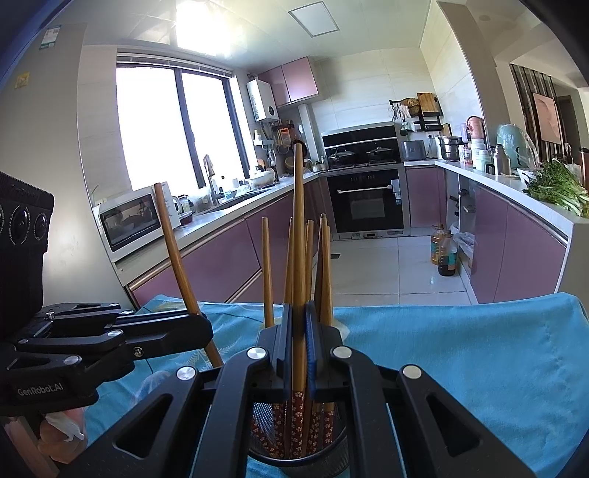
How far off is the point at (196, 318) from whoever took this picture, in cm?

9.7 centimetres, roughly.

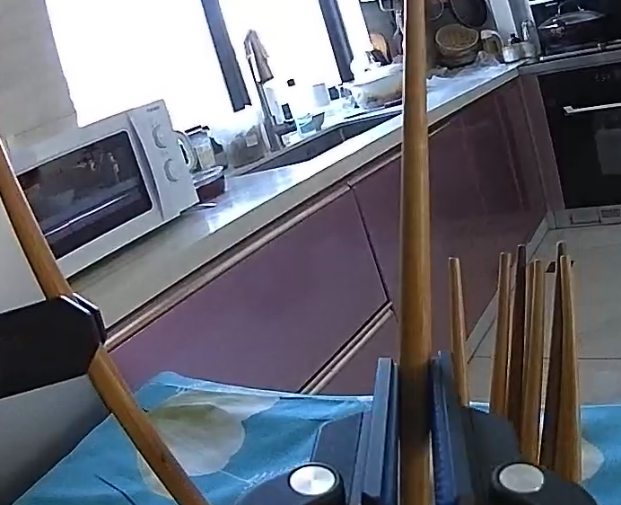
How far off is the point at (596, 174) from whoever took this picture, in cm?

218.5 centimetres, roughly.

